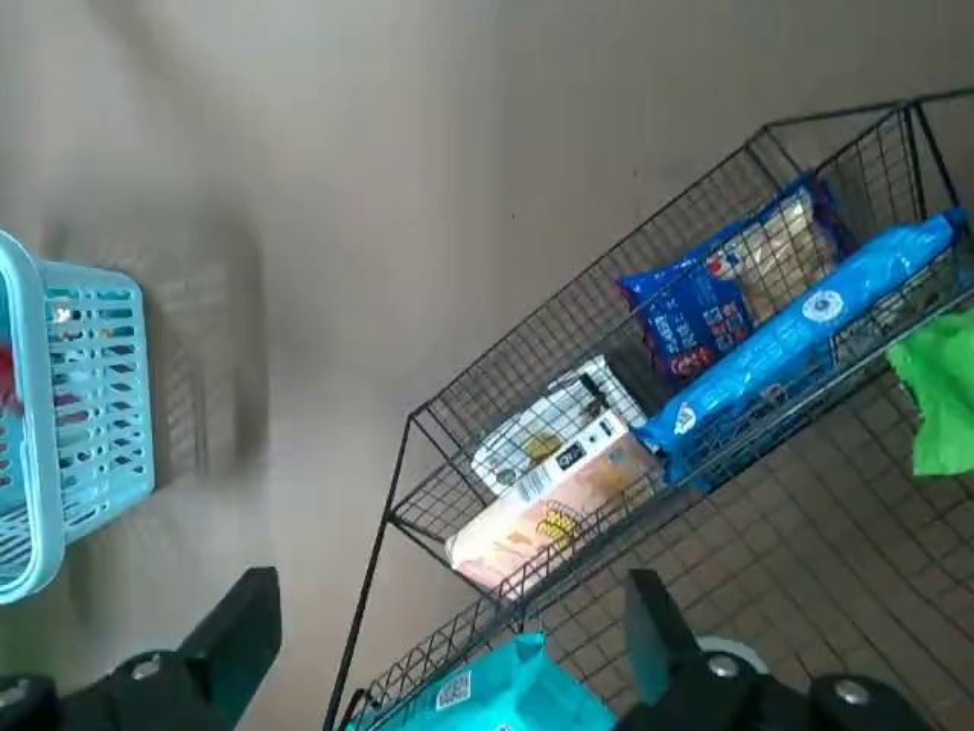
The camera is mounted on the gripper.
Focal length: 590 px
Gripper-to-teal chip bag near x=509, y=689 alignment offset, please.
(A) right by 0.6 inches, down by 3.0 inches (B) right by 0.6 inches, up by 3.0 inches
A
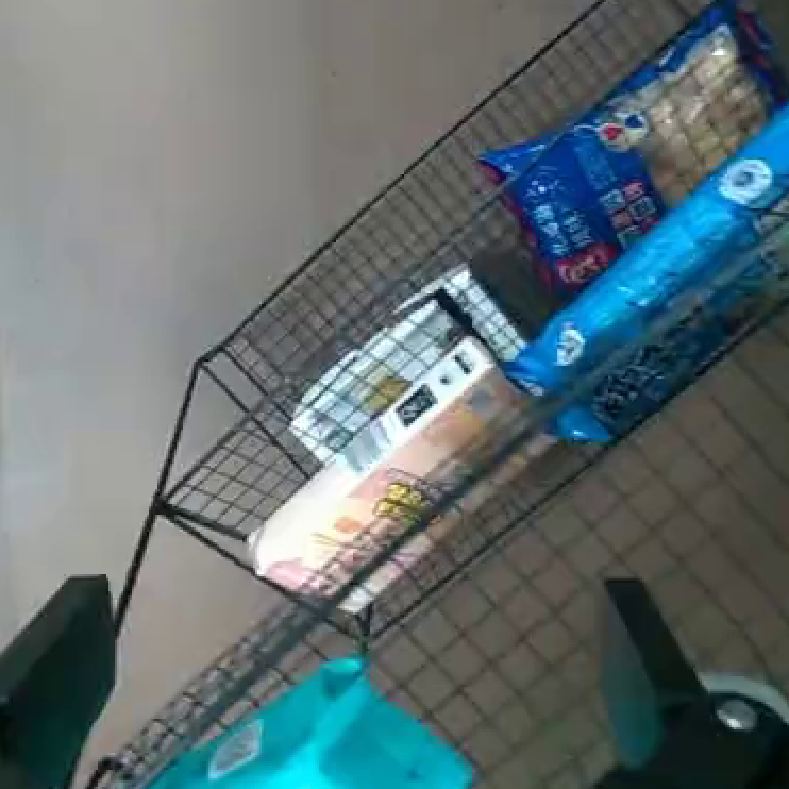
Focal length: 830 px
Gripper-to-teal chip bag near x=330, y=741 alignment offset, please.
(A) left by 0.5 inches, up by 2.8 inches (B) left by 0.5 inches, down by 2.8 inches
B
